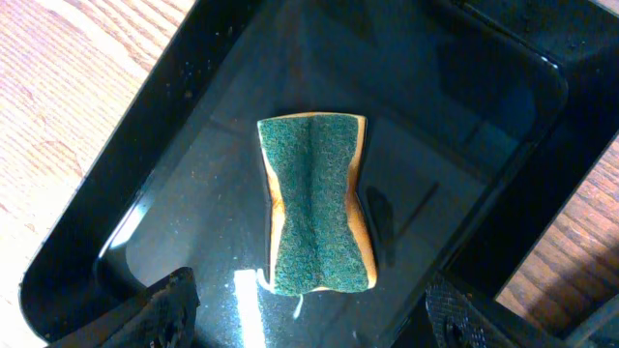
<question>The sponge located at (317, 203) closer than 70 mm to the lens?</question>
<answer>no</answer>
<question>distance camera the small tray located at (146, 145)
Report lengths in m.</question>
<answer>approx. 0.174 m</answer>
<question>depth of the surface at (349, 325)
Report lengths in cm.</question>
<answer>approx. 18.2 cm</answer>
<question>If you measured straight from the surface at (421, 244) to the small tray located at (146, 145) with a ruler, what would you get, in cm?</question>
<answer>approx. 16.4 cm</answer>
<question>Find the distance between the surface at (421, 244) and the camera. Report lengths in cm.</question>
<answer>approx. 17.8 cm</answer>
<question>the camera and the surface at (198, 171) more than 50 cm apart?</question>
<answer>no</answer>
